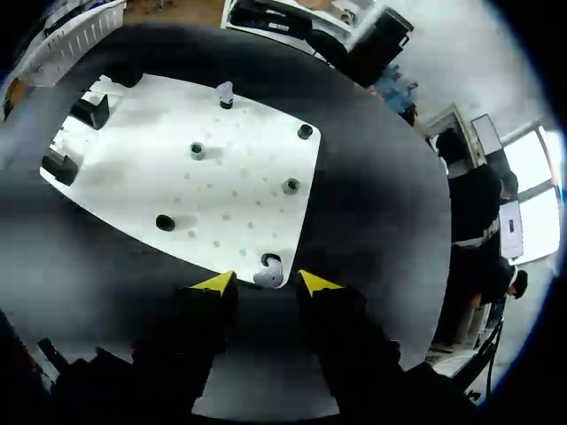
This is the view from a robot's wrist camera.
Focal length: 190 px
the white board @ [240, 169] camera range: 14.8 cm.
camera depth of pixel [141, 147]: 12.6 cm.
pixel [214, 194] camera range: 13.8 cm.
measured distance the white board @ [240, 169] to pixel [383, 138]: 22.3 cm.
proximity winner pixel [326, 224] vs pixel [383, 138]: Pixel [326, 224].
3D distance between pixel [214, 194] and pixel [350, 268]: 14.2 cm.
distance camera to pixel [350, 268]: 16.6 cm.
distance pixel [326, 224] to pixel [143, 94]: 23.0 cm.
